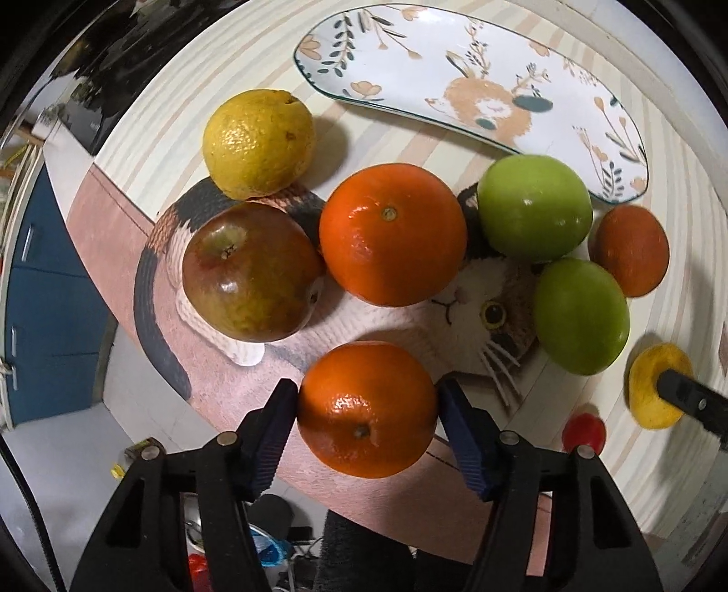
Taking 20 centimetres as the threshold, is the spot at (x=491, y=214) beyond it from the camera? no
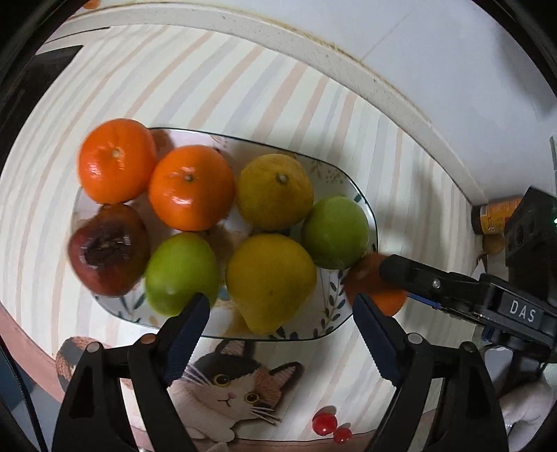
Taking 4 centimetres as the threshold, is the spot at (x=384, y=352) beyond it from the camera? yes
